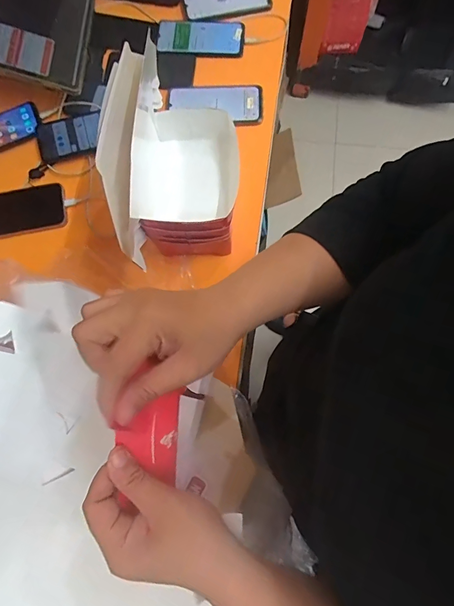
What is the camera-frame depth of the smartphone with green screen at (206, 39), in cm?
68.8
